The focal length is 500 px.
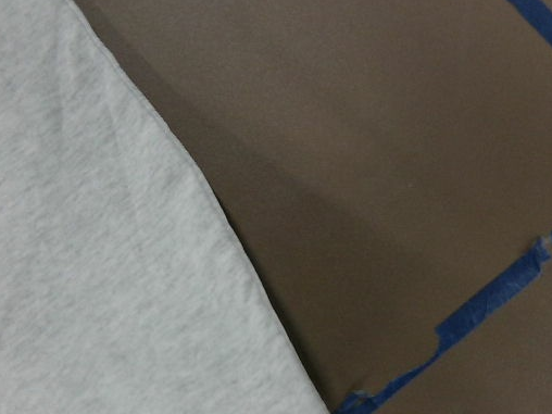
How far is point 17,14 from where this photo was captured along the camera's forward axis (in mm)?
245

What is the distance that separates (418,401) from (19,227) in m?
0.193

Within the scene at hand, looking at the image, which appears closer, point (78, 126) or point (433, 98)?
point (433, 98)

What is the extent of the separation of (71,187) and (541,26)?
0.219 m

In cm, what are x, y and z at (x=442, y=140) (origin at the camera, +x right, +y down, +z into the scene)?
(7.1, -2.8, 21.1)

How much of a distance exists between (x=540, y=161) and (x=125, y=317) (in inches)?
7.47

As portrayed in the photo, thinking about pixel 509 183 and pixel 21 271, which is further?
pixel 21 271

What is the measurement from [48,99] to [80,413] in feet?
0.472

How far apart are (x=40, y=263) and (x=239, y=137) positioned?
108mm

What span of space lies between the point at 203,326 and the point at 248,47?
0.126m

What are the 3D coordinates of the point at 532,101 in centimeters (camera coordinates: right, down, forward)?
(10.7, -4.4, 20.7)

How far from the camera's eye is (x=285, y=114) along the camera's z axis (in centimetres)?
22.3

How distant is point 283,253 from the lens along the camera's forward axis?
0.218m

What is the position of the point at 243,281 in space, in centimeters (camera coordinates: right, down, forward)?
(-1.4, 3.2, 21.5)

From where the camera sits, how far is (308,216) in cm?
21.8

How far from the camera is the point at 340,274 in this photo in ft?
0.700

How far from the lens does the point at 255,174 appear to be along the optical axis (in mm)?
223

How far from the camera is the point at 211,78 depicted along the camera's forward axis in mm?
229

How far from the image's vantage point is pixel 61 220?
0.763 ft

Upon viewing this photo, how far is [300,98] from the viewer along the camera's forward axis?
0.222 m
